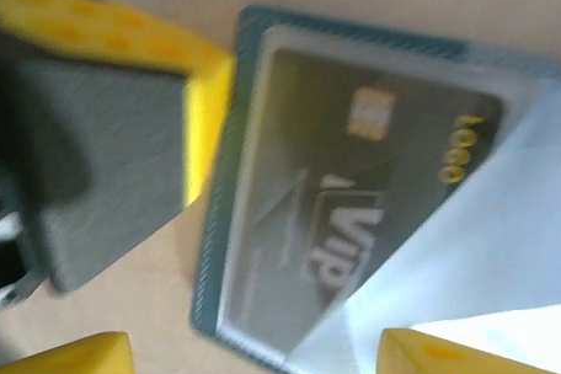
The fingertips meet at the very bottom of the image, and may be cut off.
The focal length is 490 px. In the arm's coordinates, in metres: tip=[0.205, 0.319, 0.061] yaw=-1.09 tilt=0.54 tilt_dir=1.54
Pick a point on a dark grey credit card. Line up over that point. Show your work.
Dark grey credit card: pixel (350, 203)
Going straight down, the gripper lands at: (333, 266)
Error right in the picture ≈ 0.004 m
Error up in the picture ≈ 0.019 m
Picture right, in the arm's axes = (cos(yaw), sin(yaw)) = (cos(-1.09), sin(-1.09)) = (0.462, -0.887)
Picture up, in the arm's axes = (-sin(yaw), cos(yaw)) = (0.887, 0.462)
Move = error right · picture right + error up · picture up = 0.004 · (0.462, -0.887) + 0.019 · (0.887, 0.462) = (0.019, 0.005) m
Goal = tip + move = (0.205, 0.319) + (0.019, 0.005) = (0.224, 0.324) m
Distance to move = √(0.019² + 0.005²) = 0.01965 m
Lined up before moving (within 0.02 m)? 0.01965 < 0.02, so yes
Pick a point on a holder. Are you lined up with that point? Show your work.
Holder: pixel (228, 234)
Going straight down, the gripper lands at: (333, 266)
Error right in the picture ≈ -0.033 m
Error up in the picture ≈ 0.005 m
Picture right, in the arm's axes = (cos(yaw), sin(yaw)) = (cos(-1.09), sin(-1.09)) = (0.462, -0.887)
Picture up, in the arm's axes = (-sin(yaw), cos(yaw)) = (0.887, 0.462)
Move = error right · picture right + error up · picture up = -0.033 · (0.462, -0.887) + 0.005 · (0.887, 0.462) = (-0.011, 0.032) m
Goal = tip + move = (0.205, 0.319) + (-0.011, 0.032) = (0.194, 0.351) m
Distance to move = √((-0.011)² + 0.032²) = 0.034 m
Lined up (within 0.02 m)? 0.034 ≥ 0.02, so no
